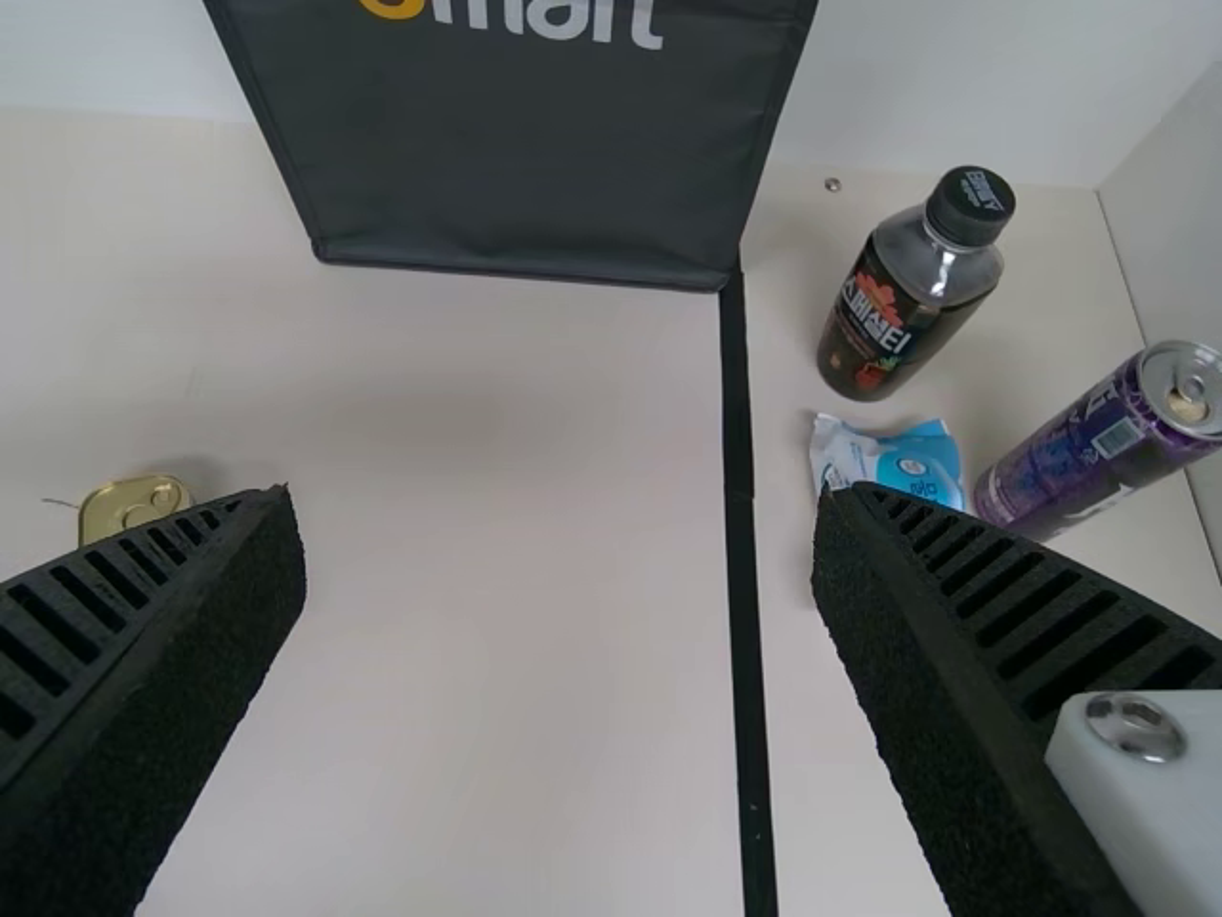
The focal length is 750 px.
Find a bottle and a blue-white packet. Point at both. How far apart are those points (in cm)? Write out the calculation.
Bottle: at (909, 285), depth ≈ 40.9 cm
Blue-white packet: at (890, 461), depth ≈ 43.0 cm
Difference in the image plane ≈ 9.6 cm
Depth difference = 43.0 - 40.9 = 2.1 cm
Straight-line distance = √(difference in the image plane² + depth difference²) = √(9.6² + 2.1²) = 9.8 cm
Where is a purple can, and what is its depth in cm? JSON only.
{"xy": [1098, 449], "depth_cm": 37.9}
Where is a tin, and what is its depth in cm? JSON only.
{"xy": [130, 503], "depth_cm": 39.7}
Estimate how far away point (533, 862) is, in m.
0.381
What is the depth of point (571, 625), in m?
0.434
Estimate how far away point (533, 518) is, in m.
0.459
